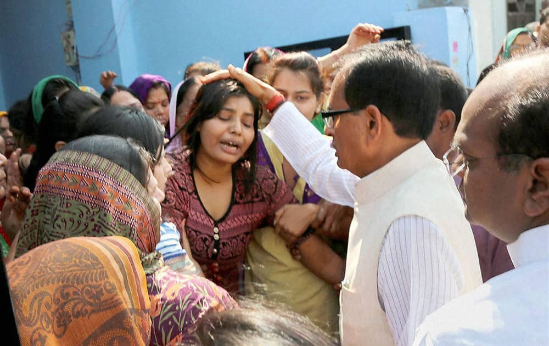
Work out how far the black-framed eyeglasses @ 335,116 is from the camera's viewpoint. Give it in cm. ~158.3 centimeters
